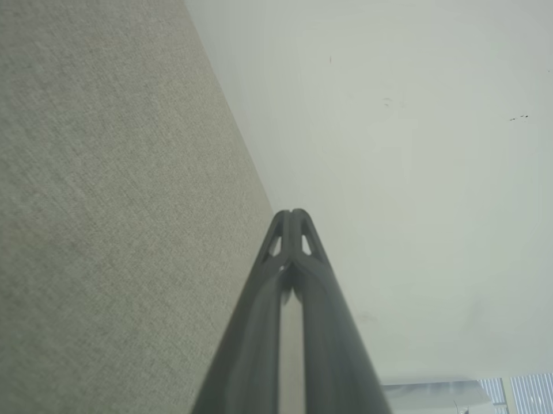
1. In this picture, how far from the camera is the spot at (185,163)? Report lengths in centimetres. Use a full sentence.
From the viewpoint of this photo, the spot at (185,163) is 25.4 cm away.
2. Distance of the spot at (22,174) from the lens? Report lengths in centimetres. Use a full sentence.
Measured from the camera, the spot at (22,174) is 14.0 cm away.
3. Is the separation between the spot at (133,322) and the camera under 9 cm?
no
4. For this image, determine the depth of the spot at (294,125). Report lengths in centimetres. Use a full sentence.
The camera is separated from the spot at (294,125) by 60.8 cm.
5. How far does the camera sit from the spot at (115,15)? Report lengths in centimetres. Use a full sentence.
The spot at (115,15) has a depth from the camera of 20.7 cm.
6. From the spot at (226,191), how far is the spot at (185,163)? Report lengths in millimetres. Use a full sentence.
The vector from the spot at (226,191) to the spot at (185,163) has a length of 66 mm.
